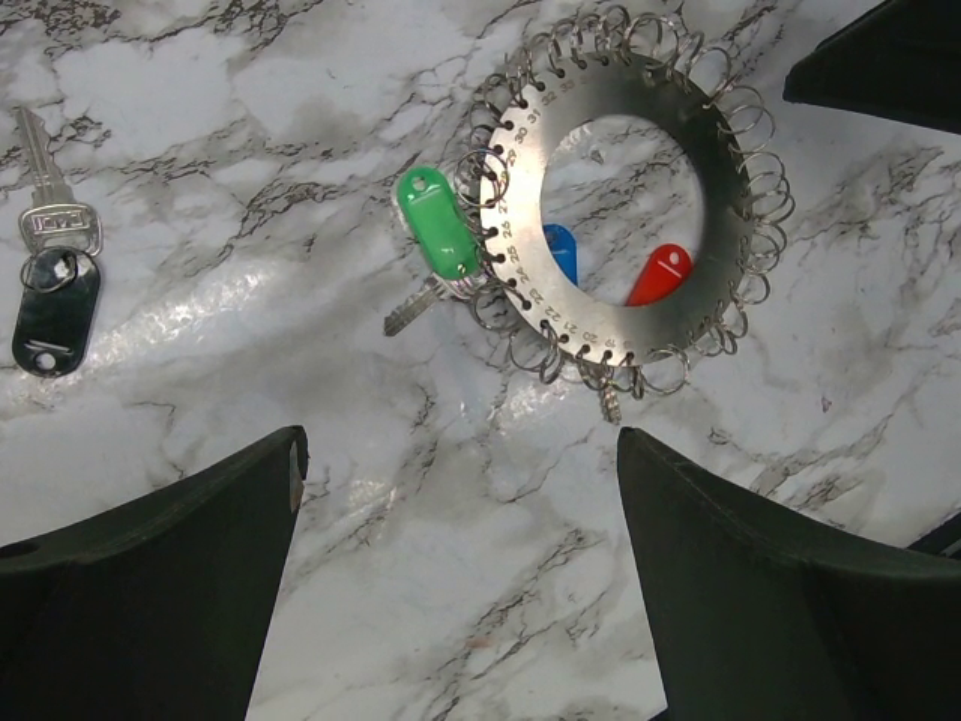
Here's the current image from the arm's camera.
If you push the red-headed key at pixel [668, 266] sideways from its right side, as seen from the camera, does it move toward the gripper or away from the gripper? toward the gripper
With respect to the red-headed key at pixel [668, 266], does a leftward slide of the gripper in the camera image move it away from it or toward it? away from it
